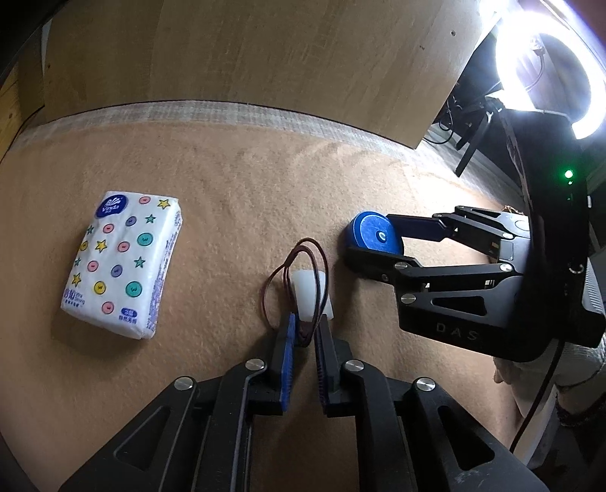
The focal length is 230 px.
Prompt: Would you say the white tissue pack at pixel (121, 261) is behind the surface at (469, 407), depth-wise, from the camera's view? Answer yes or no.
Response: no

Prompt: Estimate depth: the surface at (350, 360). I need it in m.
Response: 0.081 metres

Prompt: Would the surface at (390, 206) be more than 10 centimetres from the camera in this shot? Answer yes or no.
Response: yes

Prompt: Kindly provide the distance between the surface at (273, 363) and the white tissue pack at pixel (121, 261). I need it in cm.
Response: 8.3 centimetres

